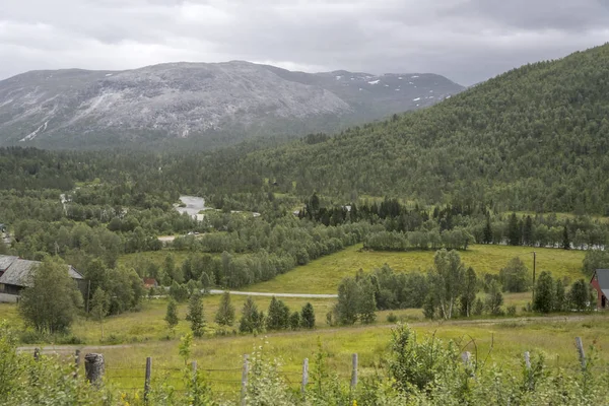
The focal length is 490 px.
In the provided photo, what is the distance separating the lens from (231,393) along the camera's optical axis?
71.7ft

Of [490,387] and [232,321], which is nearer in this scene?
[490,387]

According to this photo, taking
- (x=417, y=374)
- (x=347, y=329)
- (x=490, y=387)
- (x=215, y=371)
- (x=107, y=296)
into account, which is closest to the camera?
(x=490, y=387)

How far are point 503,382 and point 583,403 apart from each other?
2269 mm

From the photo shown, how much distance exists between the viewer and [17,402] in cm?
1248

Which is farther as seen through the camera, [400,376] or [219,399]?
[400,376]

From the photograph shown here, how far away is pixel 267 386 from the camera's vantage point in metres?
13.2

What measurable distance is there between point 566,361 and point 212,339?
31.5 metres

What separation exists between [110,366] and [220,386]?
32.3 feet

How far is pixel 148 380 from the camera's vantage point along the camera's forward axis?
17.5m

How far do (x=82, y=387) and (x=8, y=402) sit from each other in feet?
6.26

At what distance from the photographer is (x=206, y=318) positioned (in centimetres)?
7256

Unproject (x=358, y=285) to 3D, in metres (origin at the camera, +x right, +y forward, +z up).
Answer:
(6.73, 60.44, -10.25)

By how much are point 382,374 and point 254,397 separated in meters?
14.3

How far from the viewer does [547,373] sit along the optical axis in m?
14.5

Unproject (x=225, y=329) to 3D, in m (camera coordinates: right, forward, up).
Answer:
(-9.64, 59.78, -15.49)

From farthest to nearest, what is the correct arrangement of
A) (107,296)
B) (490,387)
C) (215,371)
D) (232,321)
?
(107,296), (232,321), (215,371), (490,387)

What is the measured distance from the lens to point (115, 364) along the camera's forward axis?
103 ft

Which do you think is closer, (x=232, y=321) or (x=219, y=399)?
(x=219, y=399)

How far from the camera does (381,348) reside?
3481 cm

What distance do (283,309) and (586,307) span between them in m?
37.2

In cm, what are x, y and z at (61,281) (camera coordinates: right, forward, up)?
(-2917, 5850, -944)

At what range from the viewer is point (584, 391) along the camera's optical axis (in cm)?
1453
